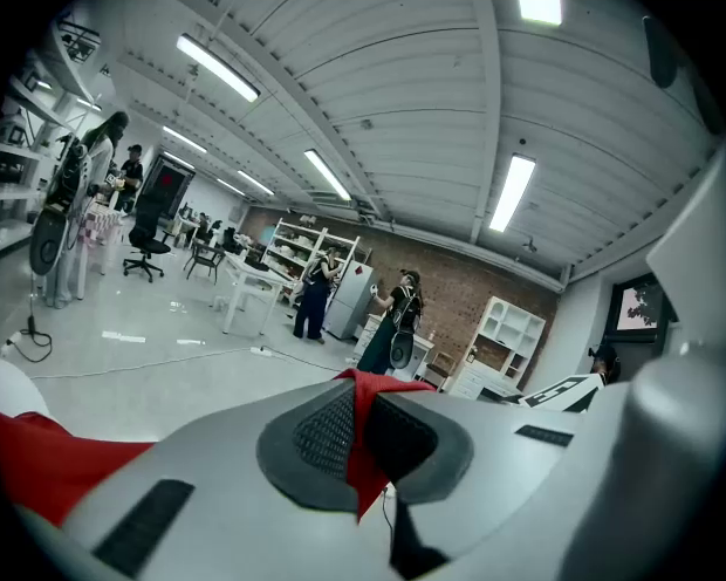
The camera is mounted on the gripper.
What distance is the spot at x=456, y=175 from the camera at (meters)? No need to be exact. ~1.8 metres
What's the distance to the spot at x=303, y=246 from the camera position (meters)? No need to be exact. ~3.9 metres
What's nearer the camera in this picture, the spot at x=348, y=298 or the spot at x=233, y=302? the spot at x=233, y=302
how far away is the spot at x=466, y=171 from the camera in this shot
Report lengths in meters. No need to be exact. ~1.7 metres
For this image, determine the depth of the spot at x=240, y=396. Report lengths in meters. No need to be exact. ~1.0 metres
